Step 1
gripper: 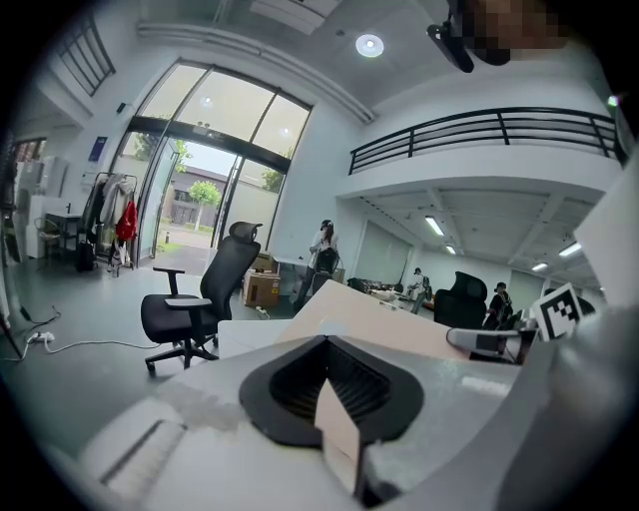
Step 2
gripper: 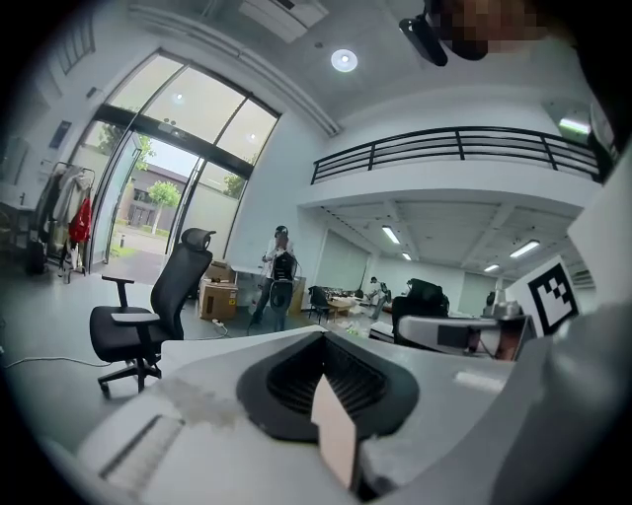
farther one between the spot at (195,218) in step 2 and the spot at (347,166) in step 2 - The spot at (347,166) in step 2.
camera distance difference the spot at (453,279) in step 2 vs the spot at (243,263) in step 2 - 3.8 ft.
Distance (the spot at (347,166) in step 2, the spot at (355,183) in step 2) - 2.6 ft.
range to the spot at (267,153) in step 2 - 8.3 ft.
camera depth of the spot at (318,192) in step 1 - 9.6 ft.
